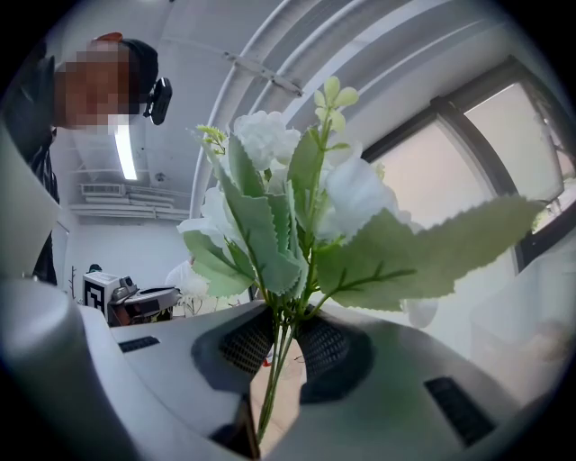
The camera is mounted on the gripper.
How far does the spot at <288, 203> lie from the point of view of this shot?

0.077 m.

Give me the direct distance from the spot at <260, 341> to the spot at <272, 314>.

0.021 m.

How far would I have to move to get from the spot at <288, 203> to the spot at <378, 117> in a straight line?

0.871 m.

